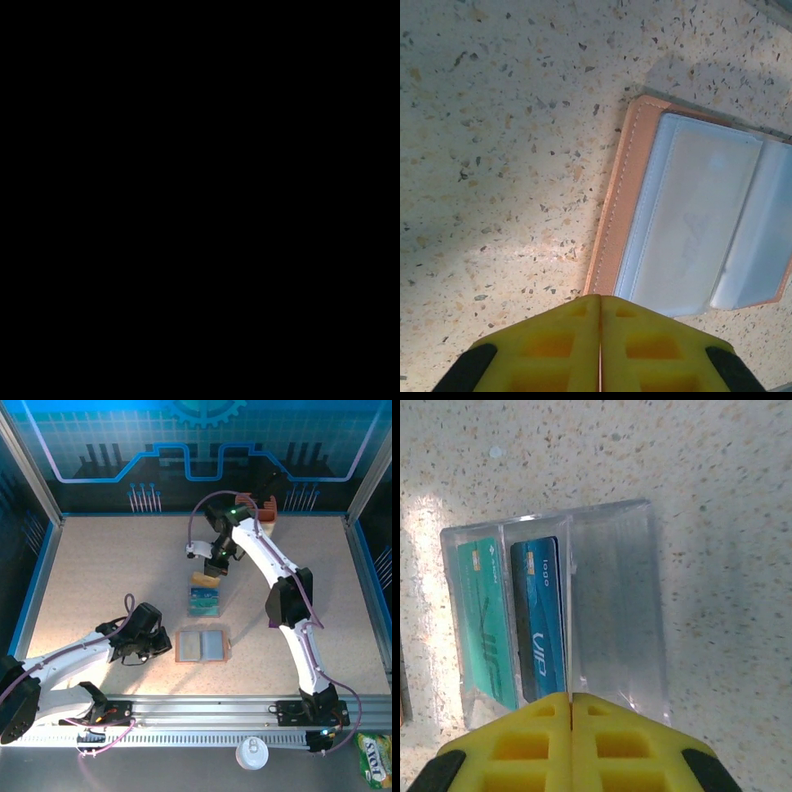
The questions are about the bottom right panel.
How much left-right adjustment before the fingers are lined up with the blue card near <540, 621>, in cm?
1.4 cm to the left.
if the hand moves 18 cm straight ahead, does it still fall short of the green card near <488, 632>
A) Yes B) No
B)
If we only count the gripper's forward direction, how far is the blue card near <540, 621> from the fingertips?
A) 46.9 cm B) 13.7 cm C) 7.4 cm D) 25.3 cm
C)
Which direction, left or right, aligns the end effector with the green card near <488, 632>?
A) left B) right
A)
